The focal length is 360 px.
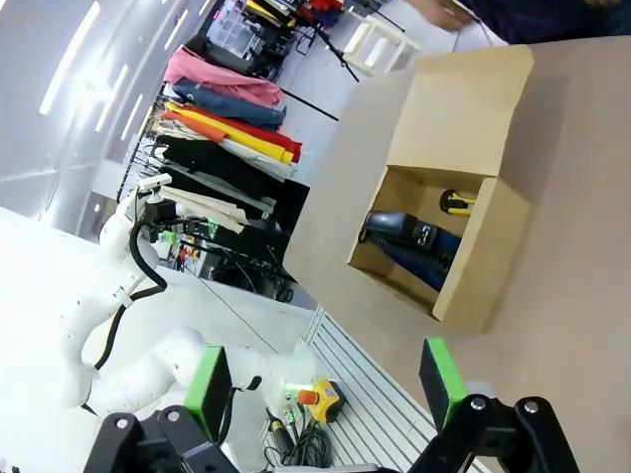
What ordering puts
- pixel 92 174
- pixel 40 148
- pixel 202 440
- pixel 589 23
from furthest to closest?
1. pixel 92 174
2. pixel 40 148
3. pixel 589 23
4. pixel 202 440

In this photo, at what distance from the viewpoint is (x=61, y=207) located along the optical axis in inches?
154.90

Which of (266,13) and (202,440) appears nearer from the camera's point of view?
(202,440)

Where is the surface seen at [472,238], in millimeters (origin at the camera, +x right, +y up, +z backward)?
(176, -1, -386)

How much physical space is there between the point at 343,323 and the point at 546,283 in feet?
1.366

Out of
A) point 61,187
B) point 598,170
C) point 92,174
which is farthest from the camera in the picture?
point 92,174

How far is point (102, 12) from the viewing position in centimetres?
262.4

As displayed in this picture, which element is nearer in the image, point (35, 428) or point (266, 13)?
point (35, 428)

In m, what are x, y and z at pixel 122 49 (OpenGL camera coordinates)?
(-2.480, 2.408, -3.813)

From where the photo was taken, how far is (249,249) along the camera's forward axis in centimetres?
283.1

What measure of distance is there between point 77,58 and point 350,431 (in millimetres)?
3707

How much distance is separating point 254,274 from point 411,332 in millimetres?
3145

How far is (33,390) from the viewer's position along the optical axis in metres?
1.238

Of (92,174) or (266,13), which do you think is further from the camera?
(92,174)

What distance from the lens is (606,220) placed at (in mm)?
314

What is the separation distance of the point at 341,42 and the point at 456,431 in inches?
172.47

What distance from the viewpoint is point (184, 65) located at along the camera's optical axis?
70.88 inches

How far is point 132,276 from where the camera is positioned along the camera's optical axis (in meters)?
0.761

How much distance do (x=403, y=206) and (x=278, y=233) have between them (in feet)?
8.195

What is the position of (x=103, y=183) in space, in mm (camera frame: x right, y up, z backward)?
(-3588, 909, -5431)

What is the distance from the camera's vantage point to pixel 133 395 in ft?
2.368

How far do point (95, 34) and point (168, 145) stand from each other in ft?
7.340

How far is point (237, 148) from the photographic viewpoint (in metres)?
1.836
